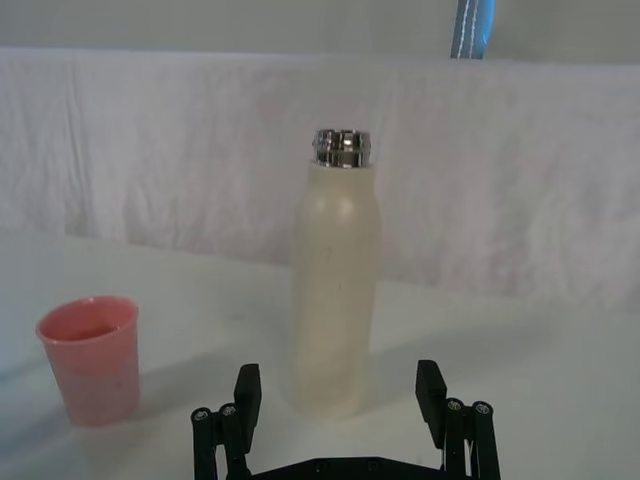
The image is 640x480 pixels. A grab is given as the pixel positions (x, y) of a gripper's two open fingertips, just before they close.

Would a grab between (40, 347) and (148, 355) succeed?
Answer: Yes

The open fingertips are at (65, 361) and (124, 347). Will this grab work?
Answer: No

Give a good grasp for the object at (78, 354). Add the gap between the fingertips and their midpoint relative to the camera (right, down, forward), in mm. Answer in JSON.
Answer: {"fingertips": [[25, 368], [156, 333]], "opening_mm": 90, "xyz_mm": [-178, 81, 306]}

